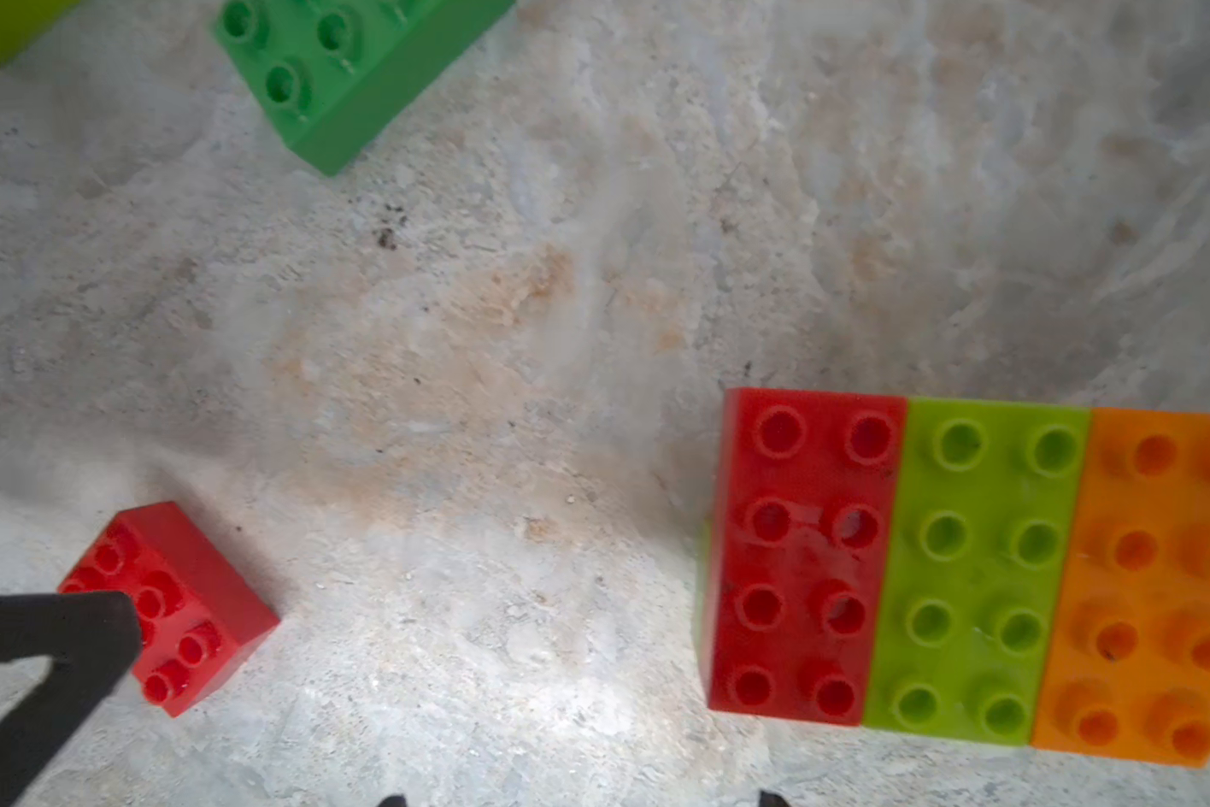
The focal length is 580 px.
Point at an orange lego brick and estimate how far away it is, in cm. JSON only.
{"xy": [1165, 559], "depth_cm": 10.6}
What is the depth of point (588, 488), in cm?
16.0
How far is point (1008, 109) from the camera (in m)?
0.14
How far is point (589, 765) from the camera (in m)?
0.17
